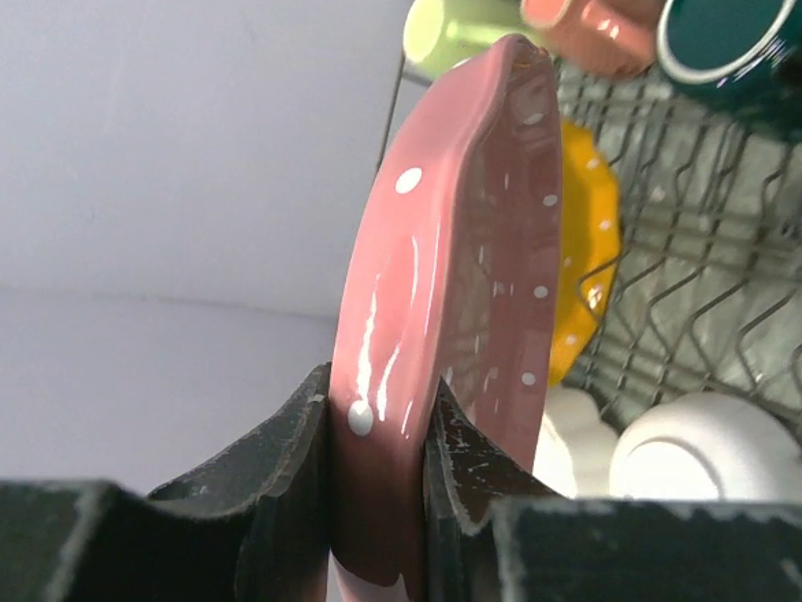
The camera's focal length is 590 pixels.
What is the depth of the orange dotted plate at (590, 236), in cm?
41.7
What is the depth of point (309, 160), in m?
0.613
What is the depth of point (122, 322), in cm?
62.4
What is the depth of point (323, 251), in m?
0.707
